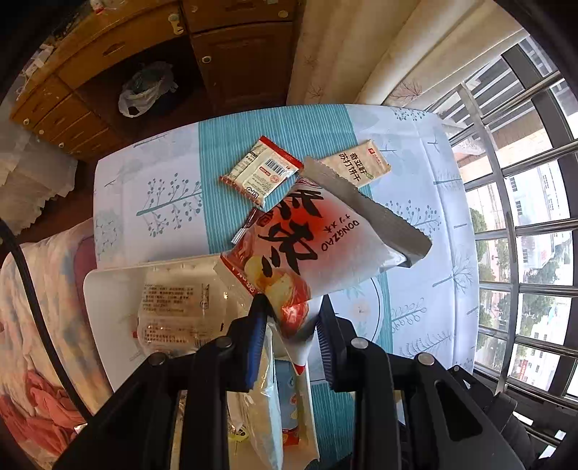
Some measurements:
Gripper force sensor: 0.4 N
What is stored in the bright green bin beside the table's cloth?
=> The bin is white rather than bright green, and it holds packaged items.
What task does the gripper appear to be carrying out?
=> It seems to be moving a snack packet between the table and a white bin.
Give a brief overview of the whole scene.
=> A black two-fingered gripper is holding a shiny packet above a table covered with a patterned cloth. Small packets lie on the table, and a white bin nearby holds more packaged items. Wooden drawers, a curtain and a window with metal bars surround the table.
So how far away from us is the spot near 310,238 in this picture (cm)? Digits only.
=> 10.4
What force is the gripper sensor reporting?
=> The gripper force sensor is reporting 0.4 N.
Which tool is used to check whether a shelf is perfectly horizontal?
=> A spirit level
